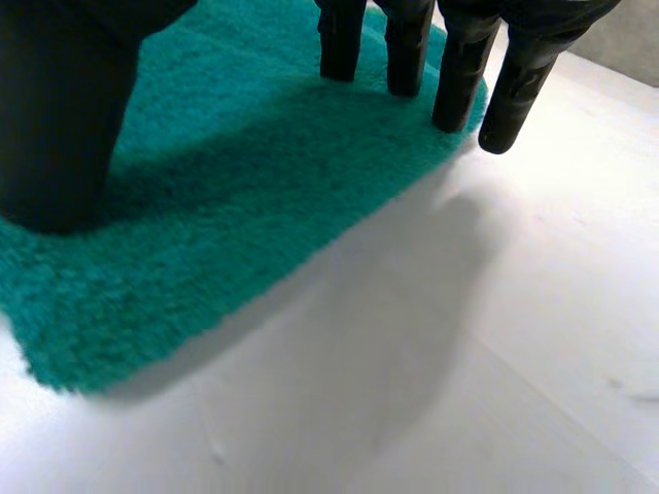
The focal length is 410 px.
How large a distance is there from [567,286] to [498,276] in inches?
1.13

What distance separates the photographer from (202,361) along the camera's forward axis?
0.101 meters

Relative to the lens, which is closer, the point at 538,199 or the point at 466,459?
the point at 466,459

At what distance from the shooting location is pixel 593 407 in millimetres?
114

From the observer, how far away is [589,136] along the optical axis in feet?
0.916

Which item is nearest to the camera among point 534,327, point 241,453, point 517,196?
point 241,453

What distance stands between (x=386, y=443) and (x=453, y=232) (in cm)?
9.1

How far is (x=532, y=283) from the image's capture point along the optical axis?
0.148 metres

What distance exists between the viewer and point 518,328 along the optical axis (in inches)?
5.11

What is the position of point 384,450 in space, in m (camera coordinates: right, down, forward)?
(0.013, 0.047, 0.092)

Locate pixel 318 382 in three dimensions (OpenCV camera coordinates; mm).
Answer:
(-2, 35, 102)

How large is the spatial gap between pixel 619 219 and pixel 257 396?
0.197m

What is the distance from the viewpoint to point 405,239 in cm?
15.0

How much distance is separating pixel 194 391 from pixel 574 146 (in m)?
0.267

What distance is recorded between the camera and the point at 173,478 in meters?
0.082

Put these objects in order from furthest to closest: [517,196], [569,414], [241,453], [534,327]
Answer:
[517,196], [534,327], [569,414], [241,453]

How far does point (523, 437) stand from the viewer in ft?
0.336

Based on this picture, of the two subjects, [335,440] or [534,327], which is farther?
[534,327]

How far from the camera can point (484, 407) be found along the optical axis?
106mm

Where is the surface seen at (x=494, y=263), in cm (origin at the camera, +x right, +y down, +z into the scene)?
(6.3, 0.8, 15.2)

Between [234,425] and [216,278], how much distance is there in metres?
0.044

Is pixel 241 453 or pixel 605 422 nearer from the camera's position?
pixel 241 453
